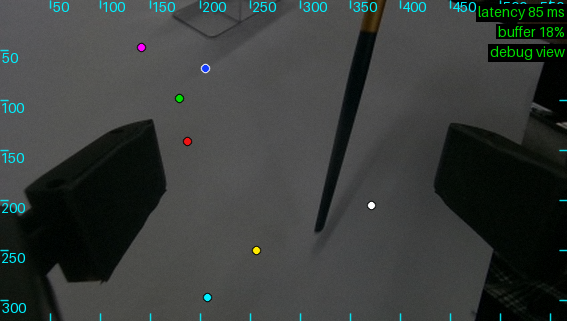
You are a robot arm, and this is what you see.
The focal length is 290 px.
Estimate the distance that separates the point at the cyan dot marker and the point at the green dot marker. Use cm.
about 15.7 centimetres

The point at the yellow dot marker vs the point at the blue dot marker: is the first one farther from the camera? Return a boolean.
false

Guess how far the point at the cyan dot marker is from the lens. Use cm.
about 16.2 centimetres

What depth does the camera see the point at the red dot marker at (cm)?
about 21.8 centimetres

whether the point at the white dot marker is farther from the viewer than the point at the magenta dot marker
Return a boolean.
false

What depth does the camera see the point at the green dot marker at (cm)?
about 24.0 centimetres

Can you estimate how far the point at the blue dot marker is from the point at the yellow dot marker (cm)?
about 17.2 centimetres

